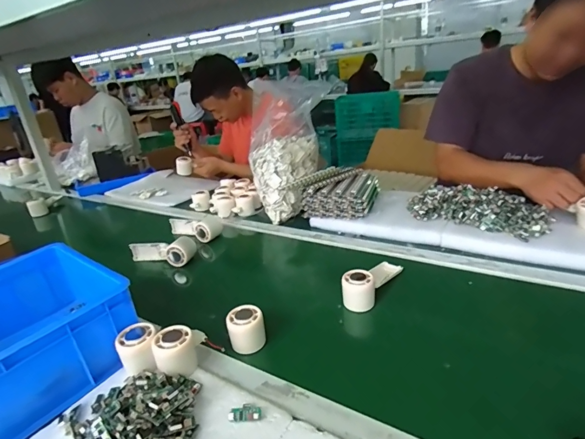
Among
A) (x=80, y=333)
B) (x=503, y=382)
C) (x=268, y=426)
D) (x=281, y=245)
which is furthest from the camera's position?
(x=281, y=245)

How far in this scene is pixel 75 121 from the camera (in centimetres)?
198.8

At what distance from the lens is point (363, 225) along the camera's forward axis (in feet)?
2.946

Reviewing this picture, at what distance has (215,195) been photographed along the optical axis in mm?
1148

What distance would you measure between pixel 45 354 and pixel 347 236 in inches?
25.19

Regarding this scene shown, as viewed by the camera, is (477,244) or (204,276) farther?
(204,276)

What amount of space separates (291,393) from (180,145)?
3.657ft

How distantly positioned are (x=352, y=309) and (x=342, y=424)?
222mm

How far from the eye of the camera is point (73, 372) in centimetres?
49.6

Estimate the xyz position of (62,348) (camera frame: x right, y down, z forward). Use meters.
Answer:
(-0.301, 0.168, 0.473)

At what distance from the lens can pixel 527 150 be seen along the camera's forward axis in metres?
1.043

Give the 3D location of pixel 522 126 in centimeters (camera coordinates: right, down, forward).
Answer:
(64.4, -26.1, 101.3)

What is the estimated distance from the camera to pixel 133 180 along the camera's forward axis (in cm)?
147.1

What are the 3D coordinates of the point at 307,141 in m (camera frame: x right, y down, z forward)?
(0.041, -0.220, 1.017)

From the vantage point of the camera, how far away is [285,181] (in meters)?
0.988

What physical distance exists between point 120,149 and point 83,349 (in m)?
1.189

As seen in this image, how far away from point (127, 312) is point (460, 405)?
69.0 cm

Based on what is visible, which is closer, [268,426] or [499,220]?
[268,426]

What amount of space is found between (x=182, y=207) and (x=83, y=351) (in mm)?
750

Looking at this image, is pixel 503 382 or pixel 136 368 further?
pixel 503 382

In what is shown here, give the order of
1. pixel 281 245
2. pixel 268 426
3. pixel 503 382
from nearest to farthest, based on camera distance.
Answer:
1. pixel 268 426
2. pixel 503 382
3. pixel 281 245

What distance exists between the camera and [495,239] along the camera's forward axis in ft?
2.460

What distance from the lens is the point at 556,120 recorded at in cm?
100.0
